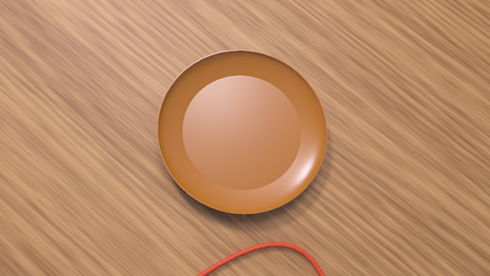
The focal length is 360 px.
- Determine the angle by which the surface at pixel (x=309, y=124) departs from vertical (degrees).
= 68
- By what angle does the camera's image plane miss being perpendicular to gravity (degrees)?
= 17
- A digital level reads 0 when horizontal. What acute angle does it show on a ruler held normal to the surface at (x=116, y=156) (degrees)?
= 90
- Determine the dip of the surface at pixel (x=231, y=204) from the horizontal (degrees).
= 28
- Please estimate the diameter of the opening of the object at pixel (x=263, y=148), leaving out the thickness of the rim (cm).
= 14.0
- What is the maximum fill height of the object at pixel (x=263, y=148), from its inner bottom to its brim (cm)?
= 1.0
